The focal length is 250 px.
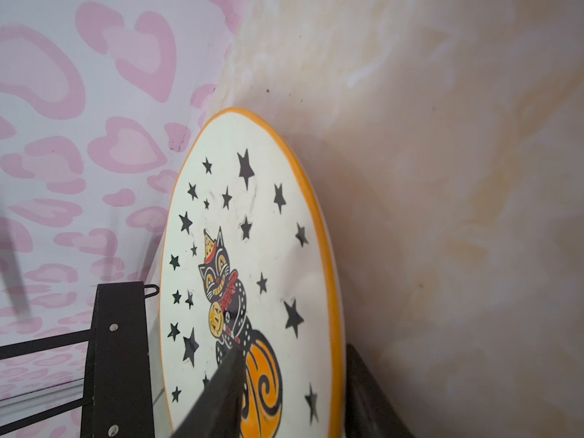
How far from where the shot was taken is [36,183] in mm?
269

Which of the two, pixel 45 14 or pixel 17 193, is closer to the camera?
pixel 45 14

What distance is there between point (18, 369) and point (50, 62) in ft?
2.474

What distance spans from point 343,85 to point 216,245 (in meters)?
0.129

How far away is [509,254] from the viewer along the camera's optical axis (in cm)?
6.6

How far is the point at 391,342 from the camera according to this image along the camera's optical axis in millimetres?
88

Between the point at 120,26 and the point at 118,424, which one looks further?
the point at 118,424

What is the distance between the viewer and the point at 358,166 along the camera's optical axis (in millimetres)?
103

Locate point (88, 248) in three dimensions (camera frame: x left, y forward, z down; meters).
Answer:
(0.311, 0.369, 0.042)

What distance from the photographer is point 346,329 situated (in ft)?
0.334

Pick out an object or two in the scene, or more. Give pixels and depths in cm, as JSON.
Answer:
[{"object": "star-and-cat plate", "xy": [262, 227], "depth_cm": 13.2}]

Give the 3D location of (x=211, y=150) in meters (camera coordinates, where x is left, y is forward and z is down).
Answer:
(0.057, 0.172, -0.045)

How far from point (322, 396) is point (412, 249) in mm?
57

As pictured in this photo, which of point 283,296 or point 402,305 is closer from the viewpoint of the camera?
point 402,305

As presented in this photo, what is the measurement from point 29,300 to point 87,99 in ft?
1.295

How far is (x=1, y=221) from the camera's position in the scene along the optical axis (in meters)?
0.287

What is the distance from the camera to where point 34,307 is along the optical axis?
1.407ft

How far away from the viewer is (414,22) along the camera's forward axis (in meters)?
0.090
